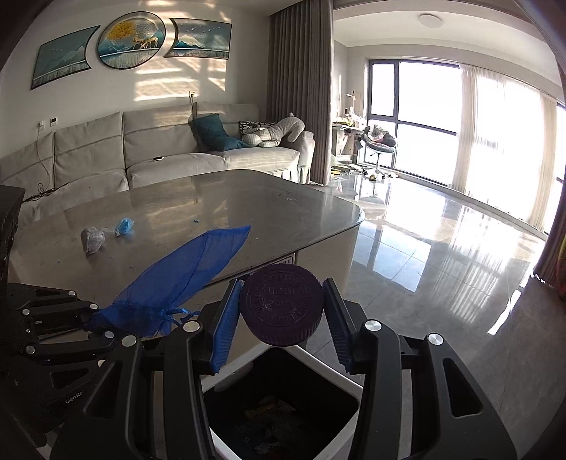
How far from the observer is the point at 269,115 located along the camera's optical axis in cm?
248.4

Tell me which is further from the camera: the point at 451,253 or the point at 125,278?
the point at 451,253

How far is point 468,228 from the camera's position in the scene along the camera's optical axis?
1562 mm

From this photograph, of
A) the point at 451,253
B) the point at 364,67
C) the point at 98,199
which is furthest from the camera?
the point at 364,67

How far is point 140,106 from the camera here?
1.548m

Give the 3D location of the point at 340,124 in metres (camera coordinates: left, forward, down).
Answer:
(-0.805, 2.737, -1.532)

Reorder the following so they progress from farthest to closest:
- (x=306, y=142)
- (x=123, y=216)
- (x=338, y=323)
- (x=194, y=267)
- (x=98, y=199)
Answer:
(x=306, y=142) > (x=98, y=199) > (x=123, y=216) > (x=194, y=267) > (x=338, y=323)

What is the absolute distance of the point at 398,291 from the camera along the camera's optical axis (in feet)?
2.685

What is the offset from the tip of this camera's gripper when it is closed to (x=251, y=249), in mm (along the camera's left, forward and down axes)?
(50, 205, -11)

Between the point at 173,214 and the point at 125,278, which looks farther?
the point at 173,214

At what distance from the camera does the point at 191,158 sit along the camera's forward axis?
4.524 ft

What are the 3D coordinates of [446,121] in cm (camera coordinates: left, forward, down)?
(-253.5, 233.1, -172.3)

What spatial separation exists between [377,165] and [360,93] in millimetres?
1434

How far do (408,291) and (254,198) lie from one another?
2.482ft

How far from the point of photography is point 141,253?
1.001 feet

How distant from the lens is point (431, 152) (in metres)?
2.731

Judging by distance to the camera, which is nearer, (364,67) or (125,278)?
(125,278)

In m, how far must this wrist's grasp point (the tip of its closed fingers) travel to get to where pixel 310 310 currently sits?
0.035

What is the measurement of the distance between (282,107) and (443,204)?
90.59 inches

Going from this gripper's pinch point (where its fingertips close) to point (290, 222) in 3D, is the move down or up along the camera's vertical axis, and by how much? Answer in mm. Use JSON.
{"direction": "up", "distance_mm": 57}

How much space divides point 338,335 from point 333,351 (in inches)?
23.59

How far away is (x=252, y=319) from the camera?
9.4cm

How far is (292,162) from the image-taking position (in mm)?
1906

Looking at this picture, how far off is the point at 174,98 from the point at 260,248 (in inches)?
90.51

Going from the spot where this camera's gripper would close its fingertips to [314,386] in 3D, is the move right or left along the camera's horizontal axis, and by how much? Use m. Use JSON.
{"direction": "right", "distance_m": 0.051}

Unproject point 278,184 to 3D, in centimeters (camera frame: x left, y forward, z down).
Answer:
(1.4, 70.1, -15.7)

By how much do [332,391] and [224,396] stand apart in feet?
0.552
